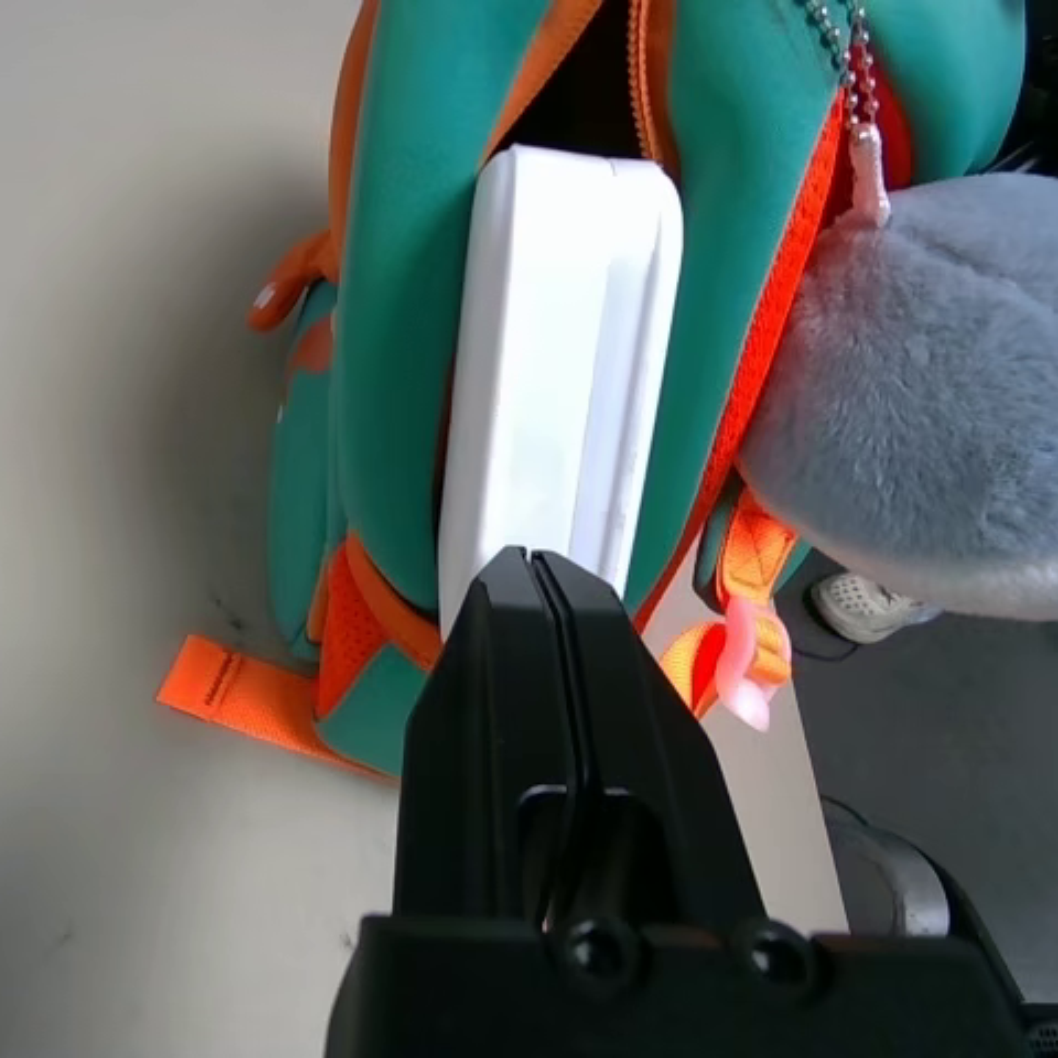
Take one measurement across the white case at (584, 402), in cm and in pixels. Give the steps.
Actual size ≈ 2.9 cm
Opposite edges: (455, 388), (656, 410)
Size in the image = sqrt((656 - 455)^2 + (410 - 388)^2) = 202 px
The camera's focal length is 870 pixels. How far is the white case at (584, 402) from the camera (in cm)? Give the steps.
Depth = focal length * actual size / size in the image = 870 * 2.9 / 202 = 12.5 cm
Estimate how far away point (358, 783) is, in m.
0.282
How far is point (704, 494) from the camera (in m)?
0.170
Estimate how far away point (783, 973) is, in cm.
6.2
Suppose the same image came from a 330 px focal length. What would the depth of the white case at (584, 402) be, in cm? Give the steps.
Depth = focal length * actual size / size in the image = 330 * 2.9 / 202 = 4.7 cm
